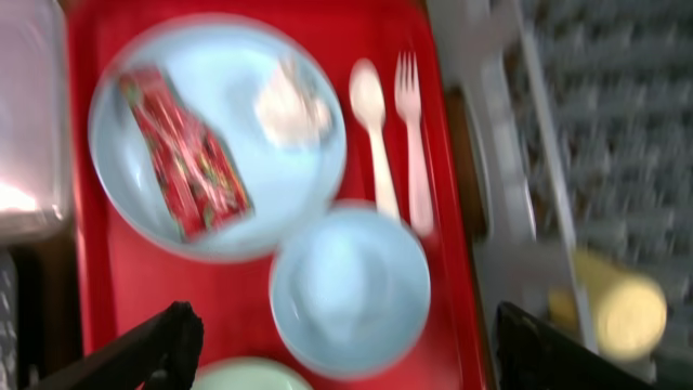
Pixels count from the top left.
Question: Direction in the image for moving the wrapper to the blue plate at pixel (218, 52)? Answer up or down.
Answer: up

Question: Would the wrapper be narrow enough to fit between fingers spread 4.3 in apart?
Answer: yep

Question: Right or left: which way would the blue plate at pixel (218, 52) need to move to be horizontally centred in the frame?
Answer: right

Question: Which way must the wrapper move to be centred horizontally in the photo, right or left?
Answer: right

Question: Please state whether the red tray at pixel (135, 277) is down or up from the blue plate at pixel (218, 52) in the image frame.
Answer: down

